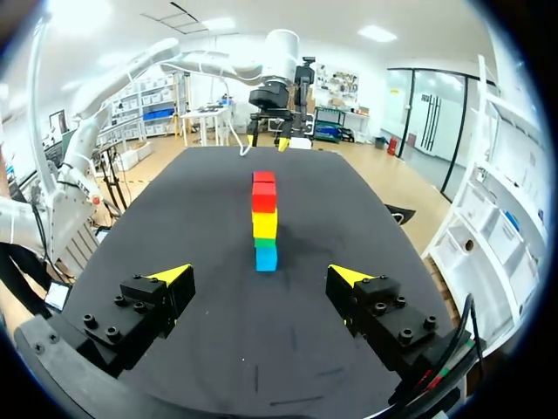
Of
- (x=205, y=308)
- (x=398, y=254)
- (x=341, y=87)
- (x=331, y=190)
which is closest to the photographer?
(x=205, y=308)

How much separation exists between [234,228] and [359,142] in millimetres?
4713

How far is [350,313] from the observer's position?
72 millimetres

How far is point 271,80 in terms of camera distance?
416 millimetres

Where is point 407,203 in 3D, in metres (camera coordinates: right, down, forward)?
(1.804, 0.010, 1.873)

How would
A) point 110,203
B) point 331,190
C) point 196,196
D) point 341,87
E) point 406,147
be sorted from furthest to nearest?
point 341,87, point 406,147, point 110,203, point 331,190, point 196,196

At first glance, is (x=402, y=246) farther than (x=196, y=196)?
No

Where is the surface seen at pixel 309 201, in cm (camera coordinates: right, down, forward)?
(9.9, -0.4, 43.3)

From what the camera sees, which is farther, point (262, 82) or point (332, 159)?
point (332, 159)

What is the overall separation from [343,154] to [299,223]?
3.31 meters

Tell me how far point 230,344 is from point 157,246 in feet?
0.71

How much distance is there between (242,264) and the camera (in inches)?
10.85

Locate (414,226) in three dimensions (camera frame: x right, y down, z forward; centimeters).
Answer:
(158.3, 25.3, 150.6)

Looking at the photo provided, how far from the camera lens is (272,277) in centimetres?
26.0

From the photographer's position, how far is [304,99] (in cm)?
222.4

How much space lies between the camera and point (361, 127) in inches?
163.52

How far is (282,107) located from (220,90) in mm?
3999

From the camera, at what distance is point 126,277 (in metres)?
0.22

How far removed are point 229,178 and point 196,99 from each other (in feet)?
14.07

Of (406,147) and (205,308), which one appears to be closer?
(205,308)

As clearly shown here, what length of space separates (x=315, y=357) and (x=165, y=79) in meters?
5.06

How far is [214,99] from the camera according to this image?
143.21 inches

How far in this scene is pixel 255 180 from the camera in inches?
10.07
